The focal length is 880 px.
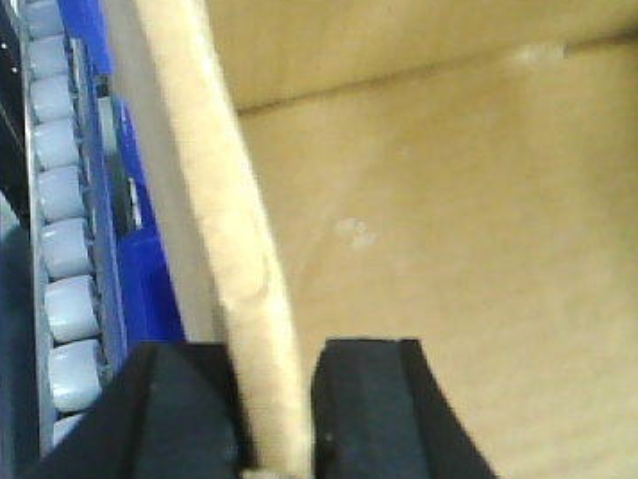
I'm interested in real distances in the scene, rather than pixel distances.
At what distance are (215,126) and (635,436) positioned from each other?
0.236 metres

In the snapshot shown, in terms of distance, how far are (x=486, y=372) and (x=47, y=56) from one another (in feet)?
0.960

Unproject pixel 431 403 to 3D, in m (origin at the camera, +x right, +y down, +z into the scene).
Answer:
(0.012, 0.017, 0.096)

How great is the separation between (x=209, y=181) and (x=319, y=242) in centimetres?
23.7

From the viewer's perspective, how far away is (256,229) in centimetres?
10.2

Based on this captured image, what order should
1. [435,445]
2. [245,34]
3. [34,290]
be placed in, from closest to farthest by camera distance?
[435,445] → [245,34] → [34,290]

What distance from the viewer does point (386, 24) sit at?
0.313 metres

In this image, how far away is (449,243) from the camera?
31.9 centimetres

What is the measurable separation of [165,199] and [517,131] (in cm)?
23.6

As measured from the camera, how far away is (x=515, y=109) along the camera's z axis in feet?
1.147

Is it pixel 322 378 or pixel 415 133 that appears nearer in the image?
pixel 322 378

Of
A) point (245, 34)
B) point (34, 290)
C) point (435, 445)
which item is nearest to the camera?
point (435, 445)

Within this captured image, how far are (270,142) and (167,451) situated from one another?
0.278 meters

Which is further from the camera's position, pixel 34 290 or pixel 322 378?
pixel 34 290

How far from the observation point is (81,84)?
48.3cm

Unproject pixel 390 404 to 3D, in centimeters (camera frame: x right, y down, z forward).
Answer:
(0.7, 1.7, 9.4)

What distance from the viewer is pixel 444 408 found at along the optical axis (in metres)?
0.096

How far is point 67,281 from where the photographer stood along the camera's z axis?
1.478 feet

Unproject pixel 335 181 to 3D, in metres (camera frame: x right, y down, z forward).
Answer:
(0.006, -0.022, 0.341)

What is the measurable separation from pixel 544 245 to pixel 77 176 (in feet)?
0.897

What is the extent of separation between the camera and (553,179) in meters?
0.335

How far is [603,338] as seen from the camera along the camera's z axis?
11.98 inches

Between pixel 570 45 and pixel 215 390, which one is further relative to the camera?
pixel 570 45
